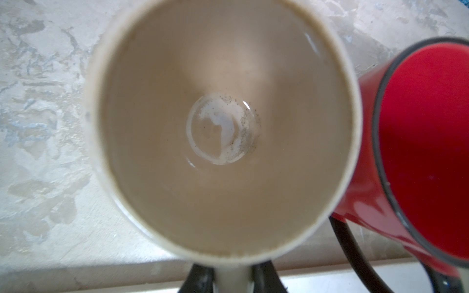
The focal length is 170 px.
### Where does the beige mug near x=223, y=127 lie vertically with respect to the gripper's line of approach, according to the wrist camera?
up 3.8 centimetres

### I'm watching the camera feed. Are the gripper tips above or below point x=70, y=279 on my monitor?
above

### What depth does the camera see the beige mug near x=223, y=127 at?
13.6 centimetres

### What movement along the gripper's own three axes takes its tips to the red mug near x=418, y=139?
right 12.7 centimetres, up 4.0 centimetres and forward 3.8 centimetres

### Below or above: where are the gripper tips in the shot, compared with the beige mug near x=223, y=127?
below

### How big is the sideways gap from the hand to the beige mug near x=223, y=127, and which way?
left 0.5 centimetres

